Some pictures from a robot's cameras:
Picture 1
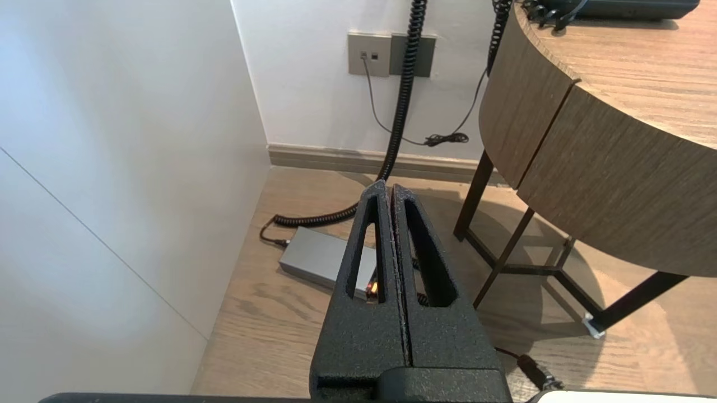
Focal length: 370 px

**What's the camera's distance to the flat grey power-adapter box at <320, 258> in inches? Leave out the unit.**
30.4

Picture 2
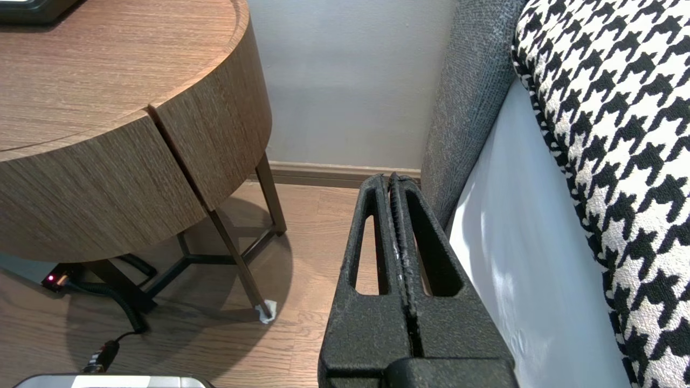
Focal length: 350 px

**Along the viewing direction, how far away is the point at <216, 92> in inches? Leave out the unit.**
12.9

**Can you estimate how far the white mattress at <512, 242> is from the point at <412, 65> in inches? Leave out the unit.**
17.5

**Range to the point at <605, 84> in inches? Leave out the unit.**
6.7

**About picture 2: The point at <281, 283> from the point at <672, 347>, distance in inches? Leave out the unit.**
28.3

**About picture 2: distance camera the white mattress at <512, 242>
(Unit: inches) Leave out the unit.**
11.9

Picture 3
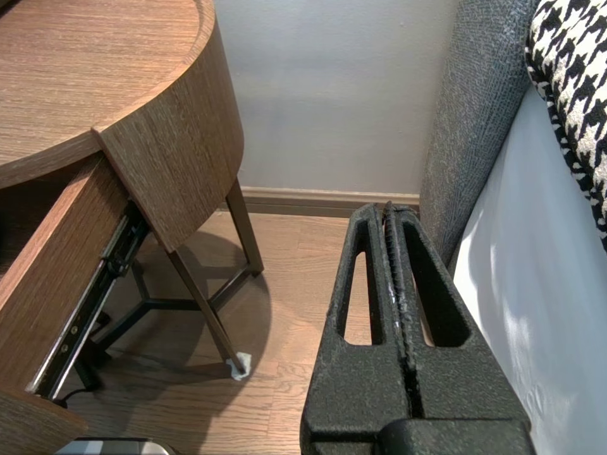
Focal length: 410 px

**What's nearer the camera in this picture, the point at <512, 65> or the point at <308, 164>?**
point at <512, 65>

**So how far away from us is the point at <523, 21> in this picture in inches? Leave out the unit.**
10.8

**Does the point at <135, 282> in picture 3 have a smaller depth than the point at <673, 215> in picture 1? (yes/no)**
no

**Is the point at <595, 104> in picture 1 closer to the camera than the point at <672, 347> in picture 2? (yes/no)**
no

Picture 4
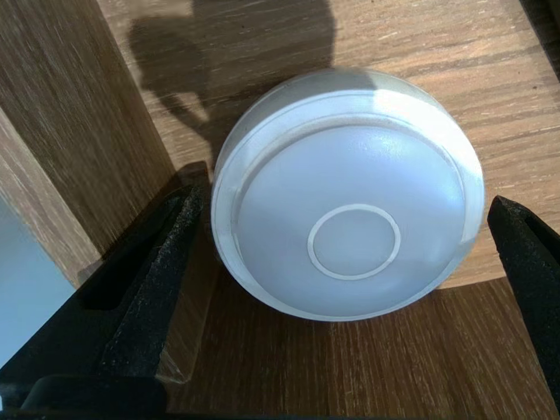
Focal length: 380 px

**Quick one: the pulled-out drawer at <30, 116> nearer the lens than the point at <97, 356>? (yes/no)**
no

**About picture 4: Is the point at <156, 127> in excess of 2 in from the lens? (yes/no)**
yes

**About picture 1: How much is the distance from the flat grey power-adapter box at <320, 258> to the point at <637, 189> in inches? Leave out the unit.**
22.7

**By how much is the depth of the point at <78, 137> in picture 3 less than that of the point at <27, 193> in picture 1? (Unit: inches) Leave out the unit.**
2.0

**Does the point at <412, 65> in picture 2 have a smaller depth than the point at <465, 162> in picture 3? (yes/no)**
no

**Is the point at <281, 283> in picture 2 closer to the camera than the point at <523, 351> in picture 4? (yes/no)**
no

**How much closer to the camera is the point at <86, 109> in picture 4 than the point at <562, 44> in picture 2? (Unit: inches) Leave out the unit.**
3.6

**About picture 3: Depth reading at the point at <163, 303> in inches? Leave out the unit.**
30.3

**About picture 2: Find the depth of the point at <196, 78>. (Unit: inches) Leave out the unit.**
12.1

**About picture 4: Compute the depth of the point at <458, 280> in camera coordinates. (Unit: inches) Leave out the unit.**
7.1

